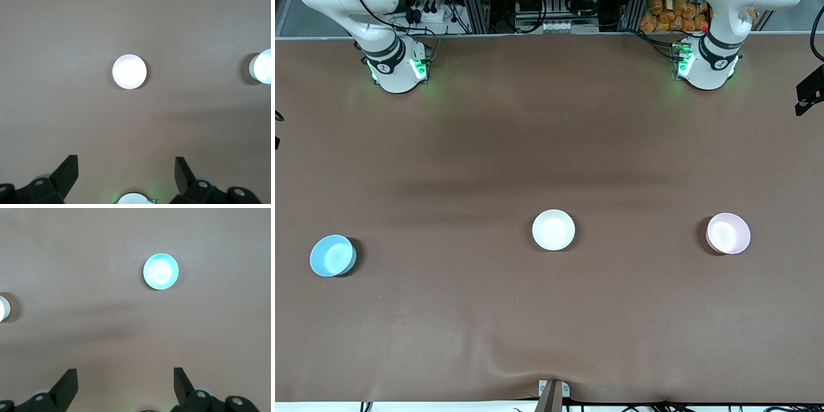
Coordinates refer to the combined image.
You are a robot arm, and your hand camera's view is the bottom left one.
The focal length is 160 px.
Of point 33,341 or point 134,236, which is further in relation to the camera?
point 33,341

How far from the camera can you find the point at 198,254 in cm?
58.5

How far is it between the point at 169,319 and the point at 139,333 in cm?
12.8

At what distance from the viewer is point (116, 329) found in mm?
643

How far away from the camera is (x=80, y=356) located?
2.190 ft

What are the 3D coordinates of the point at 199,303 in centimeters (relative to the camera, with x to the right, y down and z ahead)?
(23.6, -2.7, 61.6)

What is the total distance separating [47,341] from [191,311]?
0.582 meters

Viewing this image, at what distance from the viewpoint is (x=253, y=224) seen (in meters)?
0.560

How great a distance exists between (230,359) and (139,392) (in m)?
0.395

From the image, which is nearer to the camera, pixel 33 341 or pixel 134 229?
pixel 134 229

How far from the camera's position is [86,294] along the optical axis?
62.2cm

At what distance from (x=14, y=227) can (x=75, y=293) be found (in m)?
0.313

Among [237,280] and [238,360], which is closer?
[237,280]

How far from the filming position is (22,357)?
2.218ft

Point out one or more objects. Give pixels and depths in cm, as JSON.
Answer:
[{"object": "blue bowl", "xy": [160, 270], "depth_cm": 59.5}]

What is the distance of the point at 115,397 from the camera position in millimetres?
698

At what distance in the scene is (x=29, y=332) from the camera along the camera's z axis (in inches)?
25.81

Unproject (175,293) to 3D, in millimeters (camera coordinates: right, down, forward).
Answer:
(145, -63, 612)
